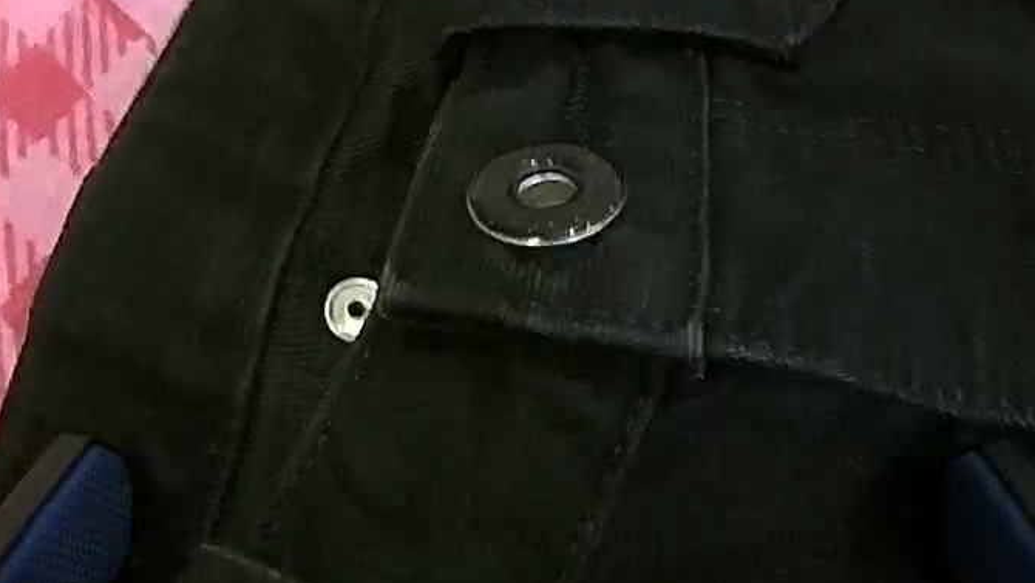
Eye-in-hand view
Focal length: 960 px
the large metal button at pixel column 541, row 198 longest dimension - 18 mm
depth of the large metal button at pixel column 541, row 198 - 110 mm
